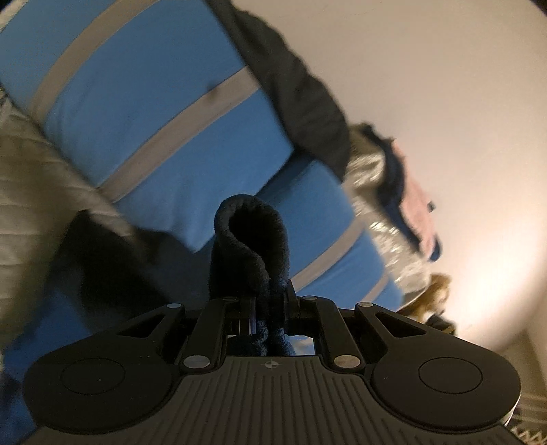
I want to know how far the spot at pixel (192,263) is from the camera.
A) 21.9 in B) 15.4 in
B
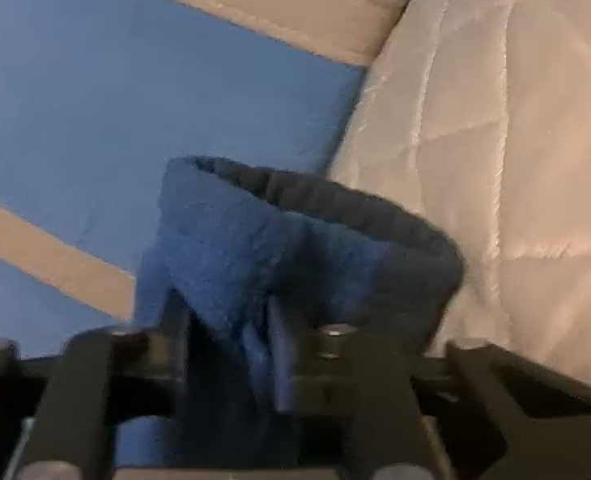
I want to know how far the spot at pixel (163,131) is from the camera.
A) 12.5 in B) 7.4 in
A
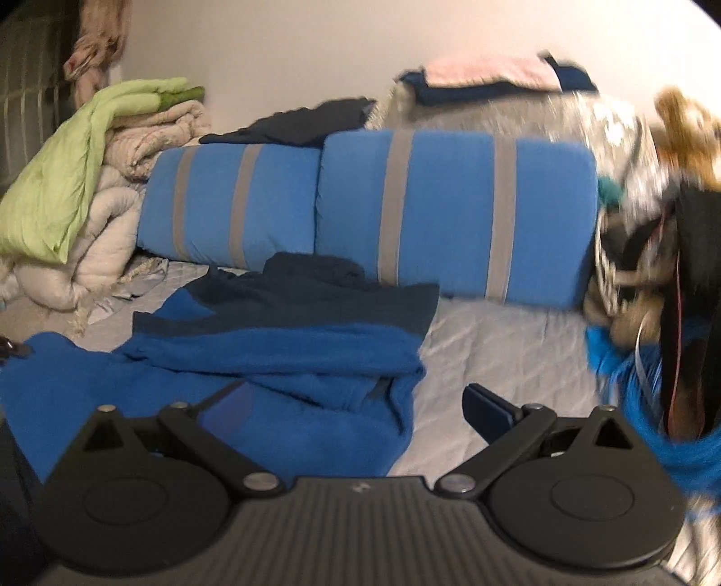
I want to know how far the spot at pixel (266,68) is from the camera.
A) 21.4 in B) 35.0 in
B
